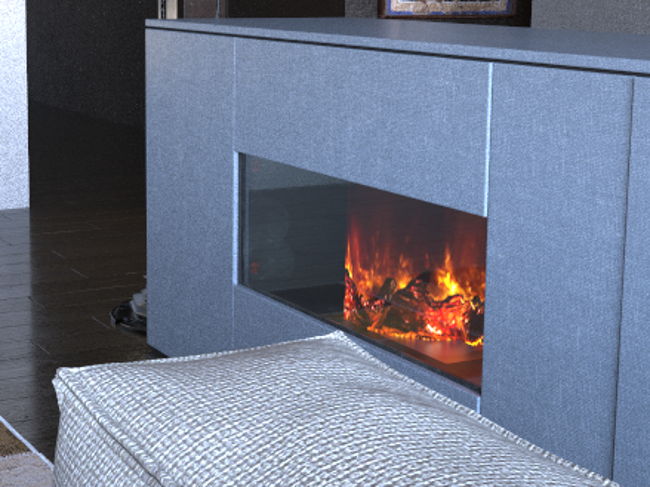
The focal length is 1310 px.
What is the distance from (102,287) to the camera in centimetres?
400

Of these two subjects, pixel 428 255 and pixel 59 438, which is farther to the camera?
pixel 428 255

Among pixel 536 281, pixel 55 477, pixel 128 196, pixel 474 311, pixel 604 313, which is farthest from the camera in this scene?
pixel 128 196

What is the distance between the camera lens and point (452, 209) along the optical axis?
2.21 meters

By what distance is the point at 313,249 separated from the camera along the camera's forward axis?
2625 millimetres

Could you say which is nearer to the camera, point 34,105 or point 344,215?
point 344,215

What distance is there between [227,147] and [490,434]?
6.68 ft

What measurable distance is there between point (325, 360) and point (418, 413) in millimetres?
135

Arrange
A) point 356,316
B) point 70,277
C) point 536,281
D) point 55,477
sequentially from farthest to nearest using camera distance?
point 70,277, point 356,316, point 536,281, point 55,477

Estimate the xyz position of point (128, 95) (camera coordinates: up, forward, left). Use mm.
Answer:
(938, 8236, 1247)

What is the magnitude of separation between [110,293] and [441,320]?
1.87m

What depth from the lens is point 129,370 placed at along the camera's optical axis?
998 millimetres

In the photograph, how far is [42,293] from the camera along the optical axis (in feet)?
12.8

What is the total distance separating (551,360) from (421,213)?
0.40 meters

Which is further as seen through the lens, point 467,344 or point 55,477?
point 467,344

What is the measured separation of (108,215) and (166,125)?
212 centimetres

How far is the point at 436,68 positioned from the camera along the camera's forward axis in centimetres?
218

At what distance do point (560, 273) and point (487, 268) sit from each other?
0.17m

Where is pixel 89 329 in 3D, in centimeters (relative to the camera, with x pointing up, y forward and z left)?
(-23, 354, 64)

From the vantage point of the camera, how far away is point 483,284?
84.9 inches

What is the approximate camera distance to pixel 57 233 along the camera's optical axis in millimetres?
4825

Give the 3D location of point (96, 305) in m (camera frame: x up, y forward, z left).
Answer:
(-0.18, 3.79, 0.66)

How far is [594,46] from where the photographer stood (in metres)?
2.12
